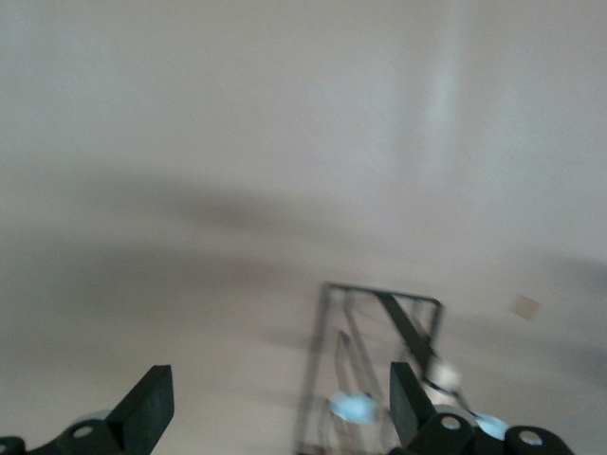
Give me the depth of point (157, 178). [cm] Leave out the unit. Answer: 38.5
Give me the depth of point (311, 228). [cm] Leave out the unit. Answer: 39.7
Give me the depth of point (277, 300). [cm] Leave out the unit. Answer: 41.2
